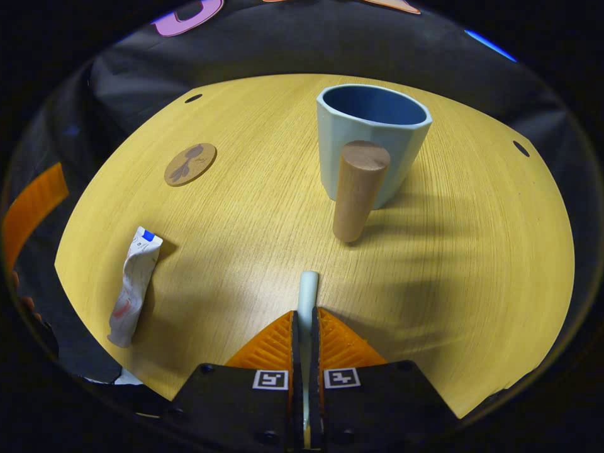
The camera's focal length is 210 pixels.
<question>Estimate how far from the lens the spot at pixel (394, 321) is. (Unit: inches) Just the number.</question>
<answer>5.0</answer>
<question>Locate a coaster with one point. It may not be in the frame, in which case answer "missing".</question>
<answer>(190, 163)</answer>
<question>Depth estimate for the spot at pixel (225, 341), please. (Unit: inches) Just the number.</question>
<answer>5.2</answer>
